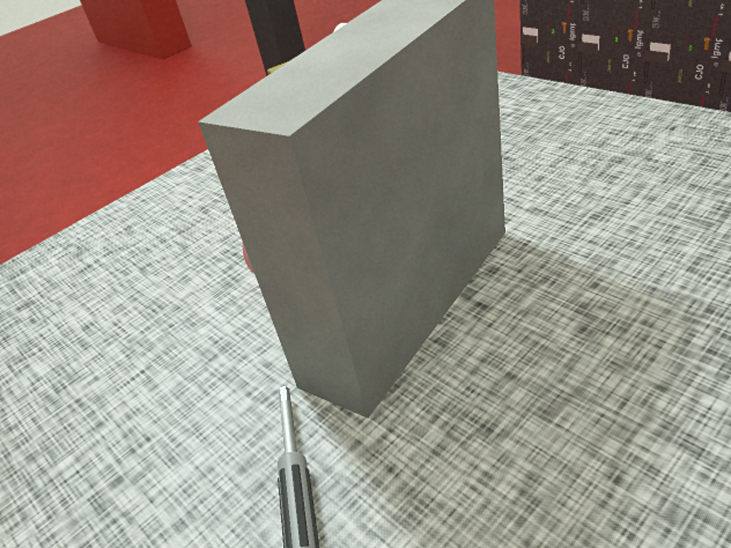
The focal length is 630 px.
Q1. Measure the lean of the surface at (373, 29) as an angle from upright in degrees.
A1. 90

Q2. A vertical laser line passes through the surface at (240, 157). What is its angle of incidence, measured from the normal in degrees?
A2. 90

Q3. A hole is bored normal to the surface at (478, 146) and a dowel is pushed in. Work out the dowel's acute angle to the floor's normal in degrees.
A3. 90

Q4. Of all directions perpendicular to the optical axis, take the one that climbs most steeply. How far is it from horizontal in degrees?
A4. 52

